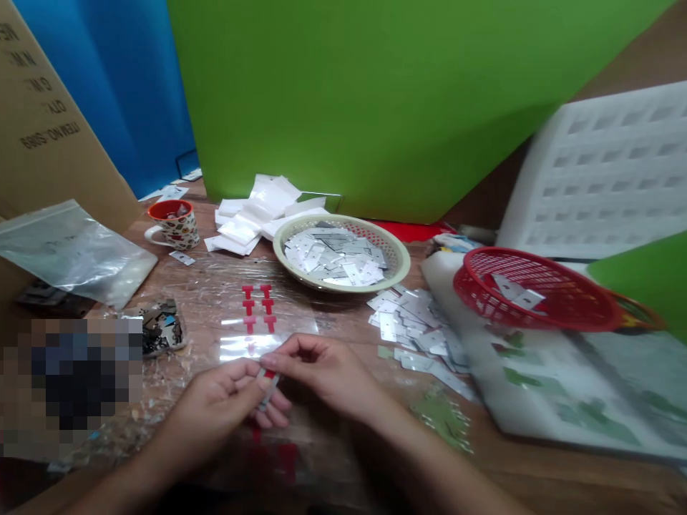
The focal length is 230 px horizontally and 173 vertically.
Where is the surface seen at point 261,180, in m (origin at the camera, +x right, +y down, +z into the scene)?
(-0.178, -0.235, 0.484)

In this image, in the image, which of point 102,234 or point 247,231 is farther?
point 247,231

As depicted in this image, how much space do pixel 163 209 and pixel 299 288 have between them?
0.330 m

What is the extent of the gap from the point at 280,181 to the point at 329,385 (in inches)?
19.64

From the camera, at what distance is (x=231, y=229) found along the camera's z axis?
438 mm

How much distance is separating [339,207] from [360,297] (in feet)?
0.999

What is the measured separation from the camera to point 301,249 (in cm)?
42.7

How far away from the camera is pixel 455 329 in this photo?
1.497 ft

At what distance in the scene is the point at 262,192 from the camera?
48.4 cm

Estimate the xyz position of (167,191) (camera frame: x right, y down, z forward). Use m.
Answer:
(-0.490, -0.259, 0.527)

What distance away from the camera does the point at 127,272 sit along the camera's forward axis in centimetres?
30.2

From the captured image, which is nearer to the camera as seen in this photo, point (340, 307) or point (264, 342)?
point (264, 342)

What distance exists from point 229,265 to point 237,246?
0.057 meters

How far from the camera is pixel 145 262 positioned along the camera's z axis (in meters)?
0.332

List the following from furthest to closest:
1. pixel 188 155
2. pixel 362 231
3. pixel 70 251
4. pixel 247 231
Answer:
pixel 188 155, pixel 362 231, pixel 247 231, pixel 70 251

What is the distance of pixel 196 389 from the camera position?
17.0 centimetres

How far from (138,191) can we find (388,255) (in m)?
0.652

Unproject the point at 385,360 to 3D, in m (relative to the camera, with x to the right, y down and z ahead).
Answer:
(0.056, 0.203, 0.380)

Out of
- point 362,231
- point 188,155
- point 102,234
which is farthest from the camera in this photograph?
point 188,155

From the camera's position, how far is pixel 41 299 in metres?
0.193

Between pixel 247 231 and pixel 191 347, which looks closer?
pixel 191 347

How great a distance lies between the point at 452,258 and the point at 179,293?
1.694 feet

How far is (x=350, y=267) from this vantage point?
1.397ft
